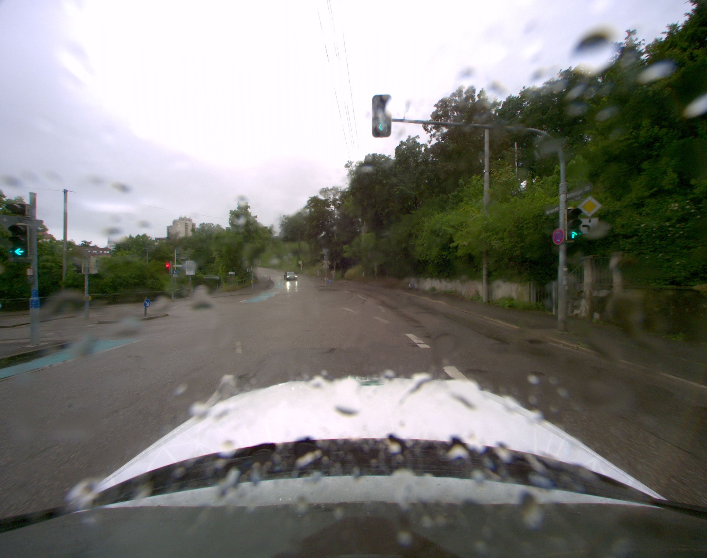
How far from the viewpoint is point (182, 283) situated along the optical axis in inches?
1184

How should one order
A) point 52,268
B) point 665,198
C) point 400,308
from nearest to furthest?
point 665,198, point 400,308, point 52,268

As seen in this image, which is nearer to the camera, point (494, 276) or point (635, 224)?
point (635, 224)

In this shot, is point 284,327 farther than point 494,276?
No

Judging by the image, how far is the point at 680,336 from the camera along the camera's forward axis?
5.91 m

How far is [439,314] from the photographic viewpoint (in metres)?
11.0

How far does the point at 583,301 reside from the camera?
850cm

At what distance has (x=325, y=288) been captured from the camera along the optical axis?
29.6 m

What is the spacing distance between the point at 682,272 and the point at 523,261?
5.61m

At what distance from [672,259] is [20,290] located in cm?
3678

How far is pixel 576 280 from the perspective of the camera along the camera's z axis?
10.3 meters

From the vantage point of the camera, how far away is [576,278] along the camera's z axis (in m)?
10.3

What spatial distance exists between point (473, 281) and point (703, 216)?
1033 cm

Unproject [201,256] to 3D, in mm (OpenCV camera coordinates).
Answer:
(-43111, -5751, 72549)

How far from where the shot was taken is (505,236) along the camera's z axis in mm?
11207

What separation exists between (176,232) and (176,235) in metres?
0.84

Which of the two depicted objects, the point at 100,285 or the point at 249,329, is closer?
the point at 249,329

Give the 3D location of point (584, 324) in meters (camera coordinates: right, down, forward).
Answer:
(6.67, 1.36, 7.81)

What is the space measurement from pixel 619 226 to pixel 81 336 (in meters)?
16.7

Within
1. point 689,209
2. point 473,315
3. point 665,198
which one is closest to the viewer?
point 689,209

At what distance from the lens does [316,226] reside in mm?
51858

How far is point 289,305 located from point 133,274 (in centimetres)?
1726

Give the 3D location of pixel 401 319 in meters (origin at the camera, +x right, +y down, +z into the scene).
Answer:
(1.58, 1.53, 9.79)
